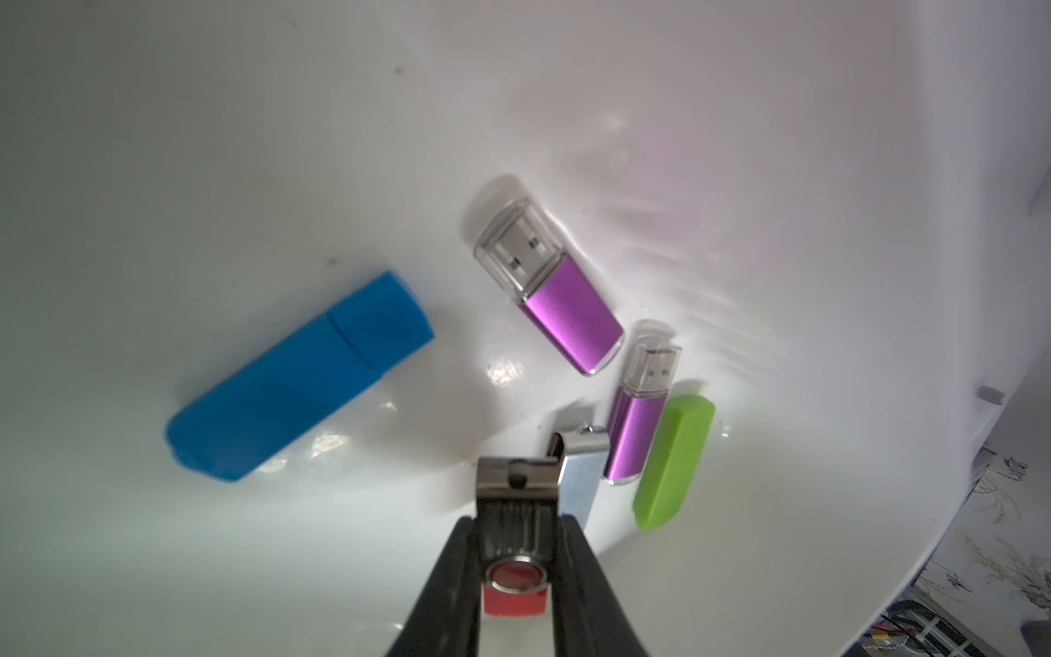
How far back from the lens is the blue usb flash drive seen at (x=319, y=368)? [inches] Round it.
approx. 3 in
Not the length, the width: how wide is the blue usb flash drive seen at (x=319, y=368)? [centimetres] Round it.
approx. 2 cm
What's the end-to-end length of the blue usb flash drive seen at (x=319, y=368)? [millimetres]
approx. 55 mm
